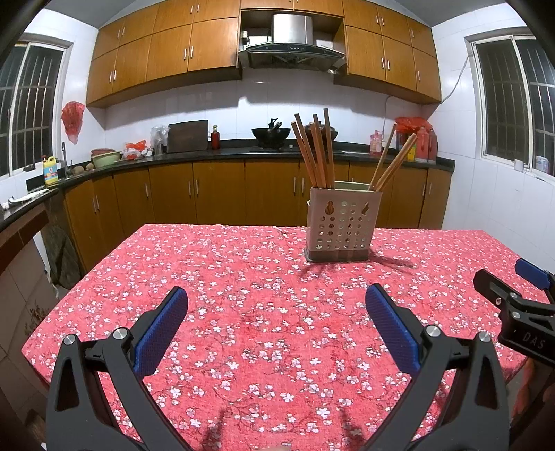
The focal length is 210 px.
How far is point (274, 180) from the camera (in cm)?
148.9
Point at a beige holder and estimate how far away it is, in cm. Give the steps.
Location: (342, 218)
Opposite edges: (341, 261), (345, 181)
Size in the image = sqrt((345 - 341)^2 + (261 - 181)^2) = 80 px
True size: about 15.6 cm
Depth = focal length * true size / size in the image = 210 * 15.6 / 80 = 41.0 cm
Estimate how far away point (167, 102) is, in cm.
169.0
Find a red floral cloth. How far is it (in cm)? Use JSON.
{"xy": [276, 354], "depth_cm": 21.2}
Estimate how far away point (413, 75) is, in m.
1.361
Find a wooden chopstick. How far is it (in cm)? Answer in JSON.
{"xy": [399, 157], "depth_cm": 31.6}
